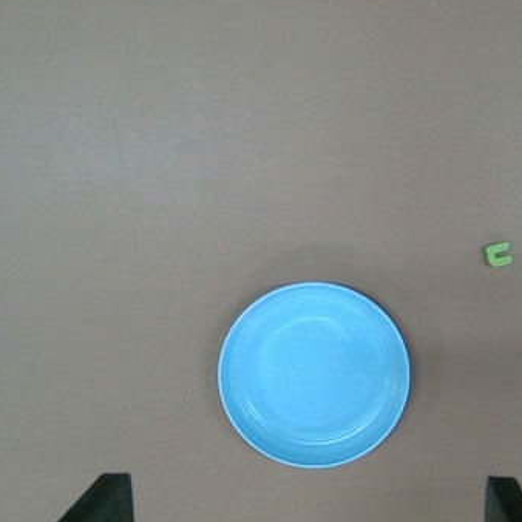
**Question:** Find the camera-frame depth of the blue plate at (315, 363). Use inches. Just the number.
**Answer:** 25.2

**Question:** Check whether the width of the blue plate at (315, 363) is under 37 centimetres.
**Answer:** yes

